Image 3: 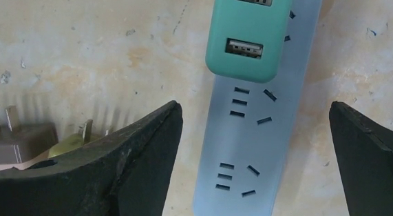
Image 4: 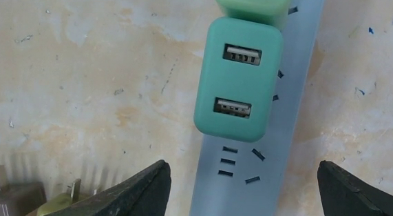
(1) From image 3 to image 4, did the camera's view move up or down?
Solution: up
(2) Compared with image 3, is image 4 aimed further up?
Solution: yes
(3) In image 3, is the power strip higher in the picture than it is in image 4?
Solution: yes
